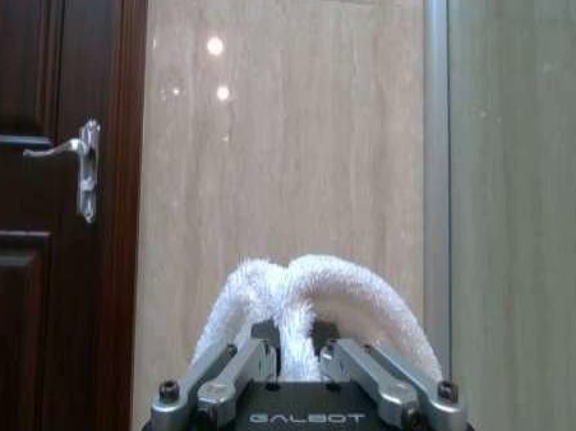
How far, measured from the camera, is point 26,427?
771 millimetres

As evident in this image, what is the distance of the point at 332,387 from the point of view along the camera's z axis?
15.0 centimetres

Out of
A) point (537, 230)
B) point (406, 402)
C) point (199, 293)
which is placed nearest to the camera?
point (406, 402)

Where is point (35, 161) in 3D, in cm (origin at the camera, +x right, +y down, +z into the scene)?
(-49.9, -8.0, 79.1)

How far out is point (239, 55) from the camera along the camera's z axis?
2.431 feet

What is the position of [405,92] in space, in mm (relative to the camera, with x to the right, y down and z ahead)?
(216, -171, 769)

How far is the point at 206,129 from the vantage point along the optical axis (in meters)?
0.729

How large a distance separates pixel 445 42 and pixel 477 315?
36.2cm

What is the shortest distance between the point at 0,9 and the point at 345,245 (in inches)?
30.12

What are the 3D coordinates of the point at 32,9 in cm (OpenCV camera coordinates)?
(-51.5, -31.2, 80.1)

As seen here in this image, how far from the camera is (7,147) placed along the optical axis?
30.95 inches

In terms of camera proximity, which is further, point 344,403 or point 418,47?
point 418,47

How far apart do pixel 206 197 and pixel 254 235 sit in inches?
3.90

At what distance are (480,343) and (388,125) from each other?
0.315 m

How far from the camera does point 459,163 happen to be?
71.5 cm

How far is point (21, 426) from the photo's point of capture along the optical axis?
0.770m

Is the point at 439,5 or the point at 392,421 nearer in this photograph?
the point at 392,421

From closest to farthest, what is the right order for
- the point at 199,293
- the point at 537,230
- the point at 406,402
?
1. the point at 406,402
2. the point at 537,230
3. the point at 199,293

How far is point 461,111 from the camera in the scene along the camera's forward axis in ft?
2.345

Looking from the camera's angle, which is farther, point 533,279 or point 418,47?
point 418,47

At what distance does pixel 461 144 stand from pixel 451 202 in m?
0.075

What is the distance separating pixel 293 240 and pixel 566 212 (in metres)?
0.400

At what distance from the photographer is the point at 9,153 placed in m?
0.786
